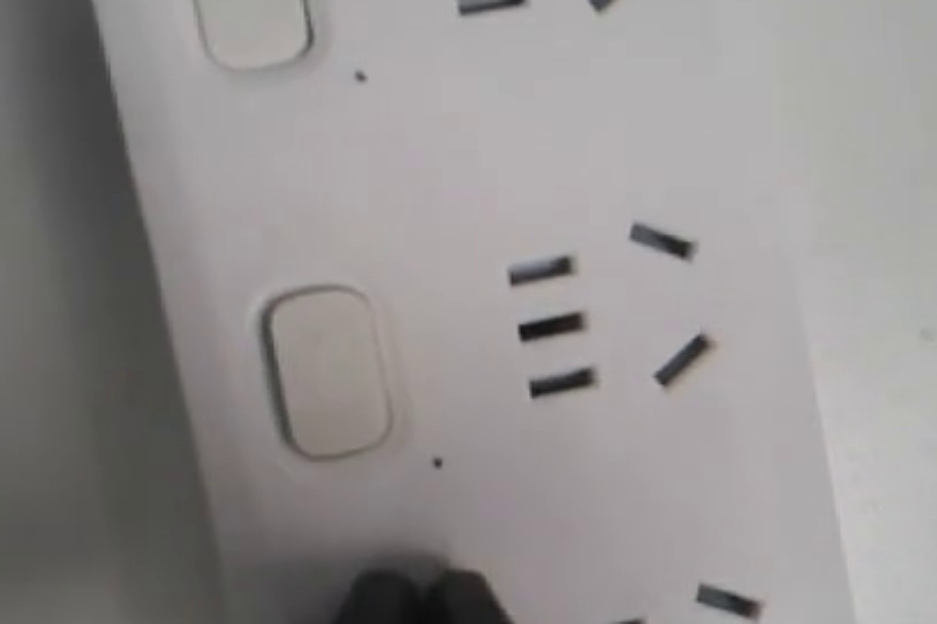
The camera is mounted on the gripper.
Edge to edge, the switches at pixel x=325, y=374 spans 0.5 in.
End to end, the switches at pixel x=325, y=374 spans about 0.7 in.
